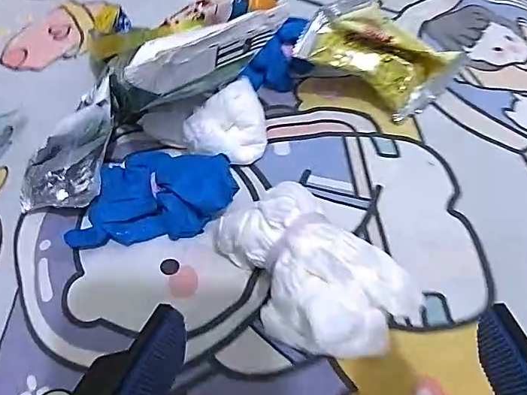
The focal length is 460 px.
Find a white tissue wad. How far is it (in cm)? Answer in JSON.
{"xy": [324, 277], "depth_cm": 16.7}
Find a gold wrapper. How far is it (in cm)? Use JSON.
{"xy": [377, 59], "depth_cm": 26.5}
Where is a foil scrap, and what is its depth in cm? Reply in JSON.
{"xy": [65, 165], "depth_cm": 22.7}
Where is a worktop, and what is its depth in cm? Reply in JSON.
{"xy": [483, 165], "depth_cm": 24.5}
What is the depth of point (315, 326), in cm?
15.8
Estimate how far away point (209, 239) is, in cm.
22.3
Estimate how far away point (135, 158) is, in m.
0.233
